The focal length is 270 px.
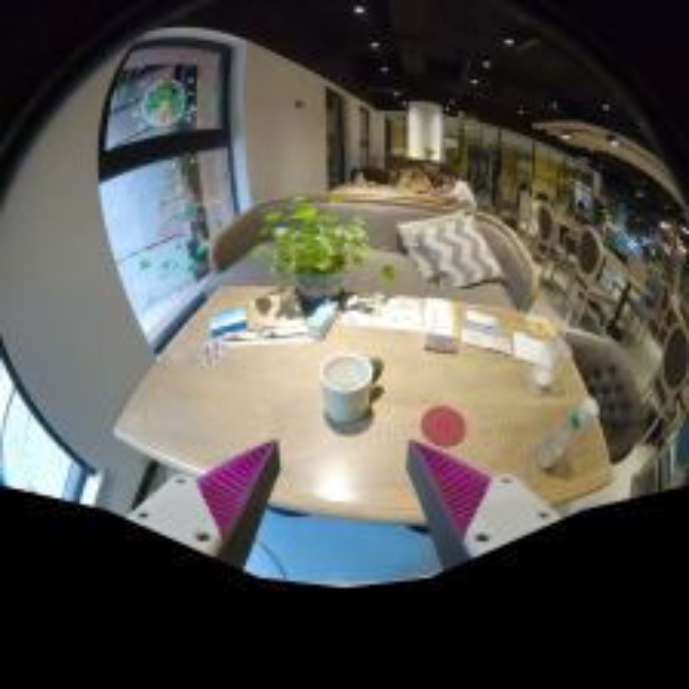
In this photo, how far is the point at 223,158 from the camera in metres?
1.415

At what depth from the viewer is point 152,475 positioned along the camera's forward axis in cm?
94.4

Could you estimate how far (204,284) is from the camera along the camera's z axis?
5.286 feet

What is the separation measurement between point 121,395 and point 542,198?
4692 mm

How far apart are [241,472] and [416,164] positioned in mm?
4449

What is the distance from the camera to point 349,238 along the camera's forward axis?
0.646 m

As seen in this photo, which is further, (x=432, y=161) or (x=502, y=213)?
(x=502, y=213)

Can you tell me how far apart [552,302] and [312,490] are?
2.959 m

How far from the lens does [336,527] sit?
2.888 feet

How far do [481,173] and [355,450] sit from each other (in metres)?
6.363

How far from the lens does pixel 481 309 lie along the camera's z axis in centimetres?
76.4

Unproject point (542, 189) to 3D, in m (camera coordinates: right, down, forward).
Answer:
(4.526, -3.535, 4.002)

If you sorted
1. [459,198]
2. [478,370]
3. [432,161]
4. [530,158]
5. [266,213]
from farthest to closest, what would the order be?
[530,158] → [432,161] → [459,198] → [266,213] → [478,370]

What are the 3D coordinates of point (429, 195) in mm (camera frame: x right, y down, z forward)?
(893, -1578, 2448)

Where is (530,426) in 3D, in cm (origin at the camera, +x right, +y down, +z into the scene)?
(38.5, 17.1, 43.9)

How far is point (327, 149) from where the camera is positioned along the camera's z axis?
3175mm

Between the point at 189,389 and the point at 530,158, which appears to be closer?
the point at 189,389

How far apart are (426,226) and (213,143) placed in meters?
1.520

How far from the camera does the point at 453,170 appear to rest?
2.393 metres

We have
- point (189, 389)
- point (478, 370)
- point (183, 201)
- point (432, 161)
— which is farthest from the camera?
point (432, 161)

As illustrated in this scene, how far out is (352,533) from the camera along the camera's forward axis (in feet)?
2.815

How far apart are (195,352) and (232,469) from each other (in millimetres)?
614

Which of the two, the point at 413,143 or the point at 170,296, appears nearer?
the point at 170,296
